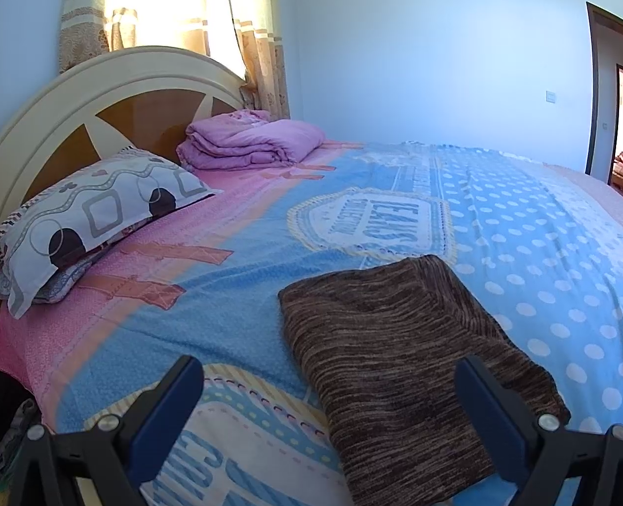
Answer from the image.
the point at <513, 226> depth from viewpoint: 528 millimeters
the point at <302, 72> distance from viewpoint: 2176 millimeters
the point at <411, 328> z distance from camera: 270 millimeters
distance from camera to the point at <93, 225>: 453 millimeters
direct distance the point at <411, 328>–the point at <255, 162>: 914 millimeters
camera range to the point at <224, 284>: 392 millimeters
